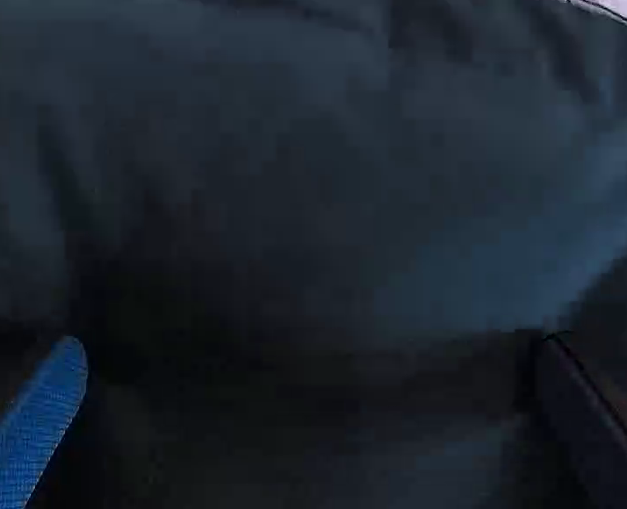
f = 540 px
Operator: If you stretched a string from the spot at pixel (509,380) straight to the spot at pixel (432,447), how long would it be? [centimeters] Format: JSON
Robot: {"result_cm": 2.5}
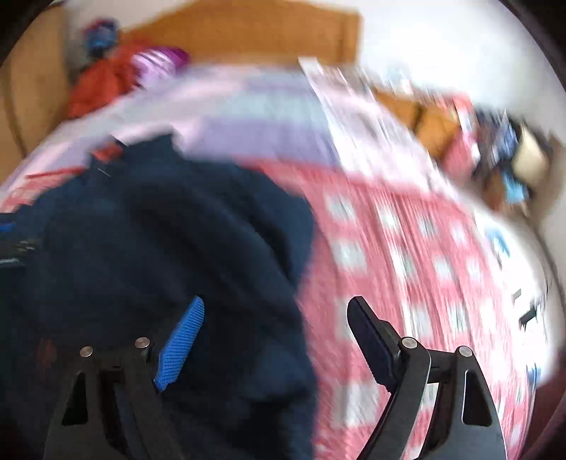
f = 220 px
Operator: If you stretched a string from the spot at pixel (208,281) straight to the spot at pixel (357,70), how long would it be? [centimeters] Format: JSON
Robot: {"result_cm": 179.8}
